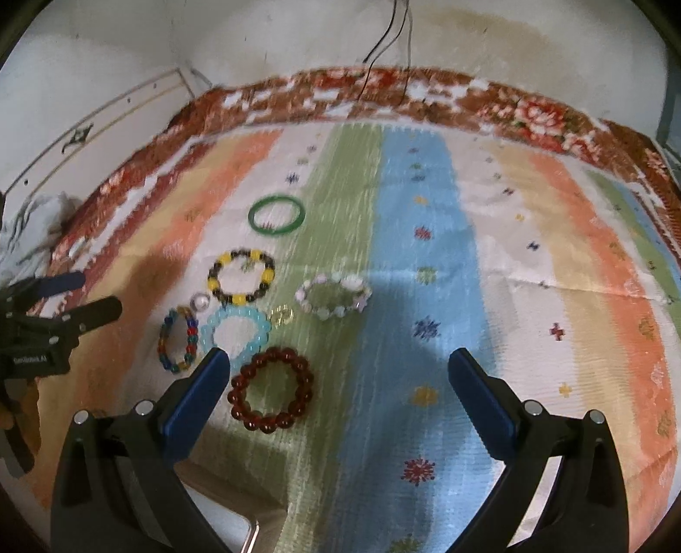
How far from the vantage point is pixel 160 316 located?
24.2 centimetres

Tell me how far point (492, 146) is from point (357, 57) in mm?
625

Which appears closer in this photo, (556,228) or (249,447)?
(249,447)

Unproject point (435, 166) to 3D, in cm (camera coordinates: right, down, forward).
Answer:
(15.5, -17.8, 38.8)

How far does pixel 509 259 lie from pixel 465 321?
105mm

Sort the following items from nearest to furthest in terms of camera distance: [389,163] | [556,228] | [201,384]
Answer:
1. [201,384]
2. [556,228]
3. [389,163]

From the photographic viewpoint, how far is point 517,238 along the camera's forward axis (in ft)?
0.894

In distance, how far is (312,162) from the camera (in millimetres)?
419

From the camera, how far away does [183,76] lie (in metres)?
0.767

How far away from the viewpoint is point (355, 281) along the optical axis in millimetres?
255

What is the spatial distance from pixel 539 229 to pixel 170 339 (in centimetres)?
45.9

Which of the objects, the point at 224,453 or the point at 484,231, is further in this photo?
the point at 484,231

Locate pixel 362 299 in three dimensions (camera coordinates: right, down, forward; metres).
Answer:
(0.020, 0.021, 0.242)

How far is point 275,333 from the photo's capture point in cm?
22.7

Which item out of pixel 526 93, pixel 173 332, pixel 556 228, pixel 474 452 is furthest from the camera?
pixel 526 93

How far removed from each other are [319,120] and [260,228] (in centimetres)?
39.1

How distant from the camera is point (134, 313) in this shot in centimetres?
24.5

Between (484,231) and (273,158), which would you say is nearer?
(484,231)

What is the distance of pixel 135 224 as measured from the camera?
1.220 ft

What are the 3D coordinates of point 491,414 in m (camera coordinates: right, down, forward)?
(0.048, 0.044, 0.067)

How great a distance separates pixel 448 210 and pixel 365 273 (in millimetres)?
150

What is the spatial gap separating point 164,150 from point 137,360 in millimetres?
658

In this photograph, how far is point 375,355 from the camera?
0.678 feet
